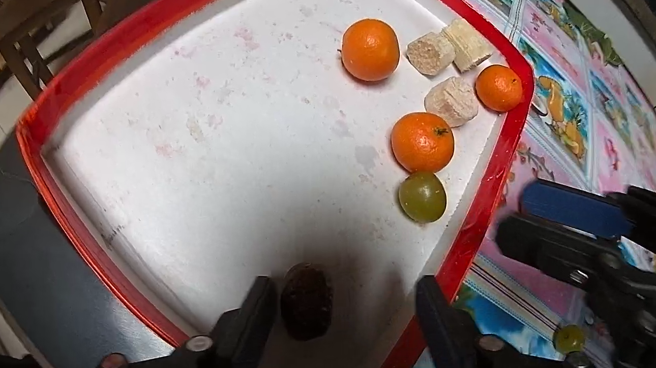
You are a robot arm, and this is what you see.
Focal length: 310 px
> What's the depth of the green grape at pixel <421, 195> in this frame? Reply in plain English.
0.147 m, roughly.
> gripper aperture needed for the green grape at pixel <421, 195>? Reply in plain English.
Just about 0.023 m.
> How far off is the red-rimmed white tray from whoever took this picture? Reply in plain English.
About 0.138 m from the camera.
